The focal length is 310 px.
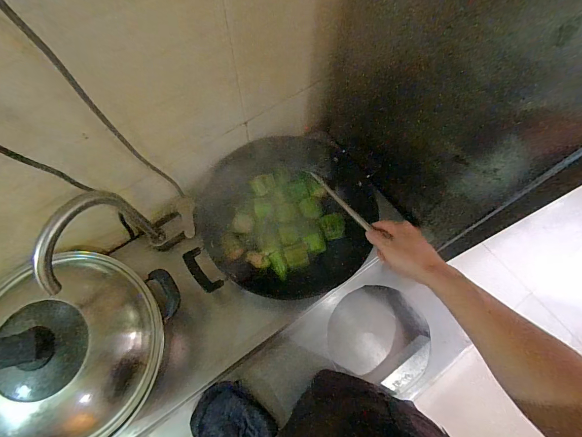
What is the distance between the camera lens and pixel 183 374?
0.639m

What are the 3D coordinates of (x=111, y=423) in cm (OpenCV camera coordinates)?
(-30.1, 34.7, 51.1)

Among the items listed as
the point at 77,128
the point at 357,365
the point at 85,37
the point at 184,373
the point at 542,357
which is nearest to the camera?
the point at 542,357

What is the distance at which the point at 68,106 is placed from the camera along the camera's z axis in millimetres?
444

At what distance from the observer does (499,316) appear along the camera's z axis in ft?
1.204

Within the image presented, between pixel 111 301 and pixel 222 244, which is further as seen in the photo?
pixel 222 244

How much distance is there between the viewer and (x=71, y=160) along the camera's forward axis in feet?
1.586

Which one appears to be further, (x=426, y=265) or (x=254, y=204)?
(x=254, y=204)

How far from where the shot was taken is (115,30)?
0.385m

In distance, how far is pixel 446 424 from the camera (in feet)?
3.802

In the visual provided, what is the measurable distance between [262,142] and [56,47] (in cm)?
44.8

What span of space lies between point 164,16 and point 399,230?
1.443 ft

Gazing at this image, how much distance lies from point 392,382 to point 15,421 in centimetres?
79.5

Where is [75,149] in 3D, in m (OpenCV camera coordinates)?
(-0.325, -0.102, 0.479)

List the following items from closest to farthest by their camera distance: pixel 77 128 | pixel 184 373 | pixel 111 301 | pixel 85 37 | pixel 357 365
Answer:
pixel 85 37 < pixel 77 128 < pixel 111 301 < pixel 184 373 < pixel 357 365

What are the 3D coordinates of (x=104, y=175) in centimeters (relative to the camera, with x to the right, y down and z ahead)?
(-32.4, -7.2, 54.8)

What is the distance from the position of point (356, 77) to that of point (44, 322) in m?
0.734

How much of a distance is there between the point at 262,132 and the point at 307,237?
26.6 centimetres

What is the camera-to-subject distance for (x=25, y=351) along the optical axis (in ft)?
1.588

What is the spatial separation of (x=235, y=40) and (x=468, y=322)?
0.548 metres

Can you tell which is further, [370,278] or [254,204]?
[370,278]

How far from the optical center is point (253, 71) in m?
0.604

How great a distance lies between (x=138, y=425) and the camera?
579mm
